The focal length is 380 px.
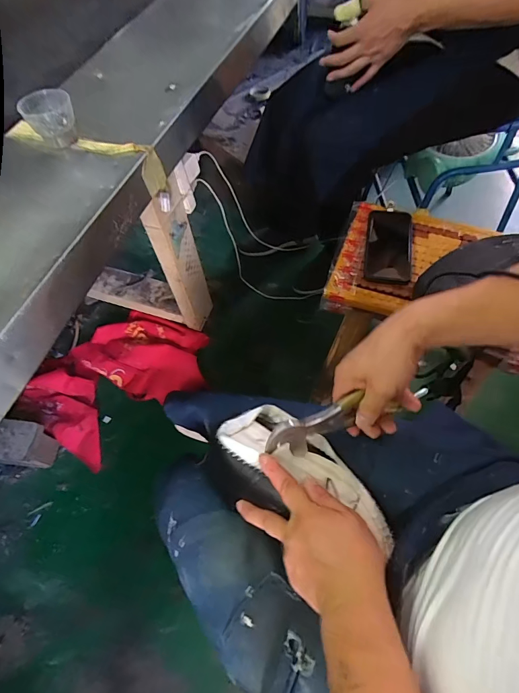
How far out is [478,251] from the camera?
0.64 metres

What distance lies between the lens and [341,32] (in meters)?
0.68

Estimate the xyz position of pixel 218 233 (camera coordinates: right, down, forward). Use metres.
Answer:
(-0.145, -0.395, 1.336)

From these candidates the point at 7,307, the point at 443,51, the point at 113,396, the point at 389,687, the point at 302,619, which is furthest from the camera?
the point at 113,396

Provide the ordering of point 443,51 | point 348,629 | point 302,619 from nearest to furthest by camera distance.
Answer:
point 348,629 < point 302,619 < point 443,51

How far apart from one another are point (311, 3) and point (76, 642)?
2.50m

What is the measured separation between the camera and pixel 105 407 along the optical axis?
1.03 meters

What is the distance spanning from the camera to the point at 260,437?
1.442ft

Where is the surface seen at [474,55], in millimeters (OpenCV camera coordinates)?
(380, -513, 672)

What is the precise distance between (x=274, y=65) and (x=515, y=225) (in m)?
1.31

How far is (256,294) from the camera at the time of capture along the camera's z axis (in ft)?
3.85

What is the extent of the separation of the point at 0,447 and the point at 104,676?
1.757 ft

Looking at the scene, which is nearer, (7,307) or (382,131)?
(7,307)

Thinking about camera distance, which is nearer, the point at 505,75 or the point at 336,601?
the point at 336,601

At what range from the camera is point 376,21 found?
0.64m

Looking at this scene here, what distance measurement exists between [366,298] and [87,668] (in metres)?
0.91

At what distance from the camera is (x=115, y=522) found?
2.981 feet

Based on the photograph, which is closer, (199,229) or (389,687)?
(389,687)

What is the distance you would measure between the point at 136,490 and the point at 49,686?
1.259 ft

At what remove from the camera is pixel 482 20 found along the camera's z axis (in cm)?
60.6

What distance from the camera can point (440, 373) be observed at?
620 millimetres

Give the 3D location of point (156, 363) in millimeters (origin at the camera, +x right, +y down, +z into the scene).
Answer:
(-286, 48, 1063)

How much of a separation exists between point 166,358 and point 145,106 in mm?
614
